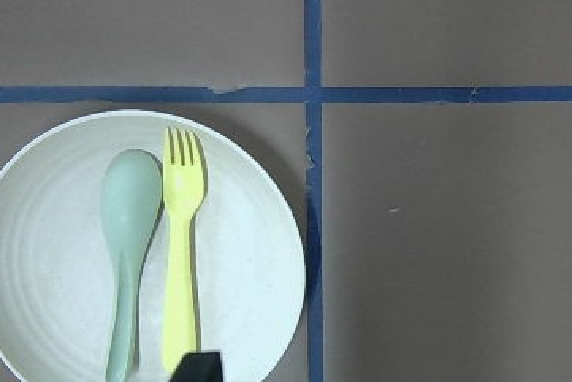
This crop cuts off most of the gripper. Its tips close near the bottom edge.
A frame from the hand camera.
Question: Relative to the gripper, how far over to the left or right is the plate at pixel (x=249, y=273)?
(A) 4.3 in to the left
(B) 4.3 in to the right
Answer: A

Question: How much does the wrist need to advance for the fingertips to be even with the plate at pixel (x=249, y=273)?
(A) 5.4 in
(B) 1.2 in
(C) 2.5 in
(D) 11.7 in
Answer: D

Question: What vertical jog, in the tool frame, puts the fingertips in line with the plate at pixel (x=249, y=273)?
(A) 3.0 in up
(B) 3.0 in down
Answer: B

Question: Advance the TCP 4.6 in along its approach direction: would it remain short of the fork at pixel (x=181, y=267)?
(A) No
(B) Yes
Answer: B

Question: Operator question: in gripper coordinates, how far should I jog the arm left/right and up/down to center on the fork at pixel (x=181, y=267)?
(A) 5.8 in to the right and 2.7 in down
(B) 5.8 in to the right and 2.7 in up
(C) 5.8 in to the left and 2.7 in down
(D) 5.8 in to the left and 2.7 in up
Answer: C

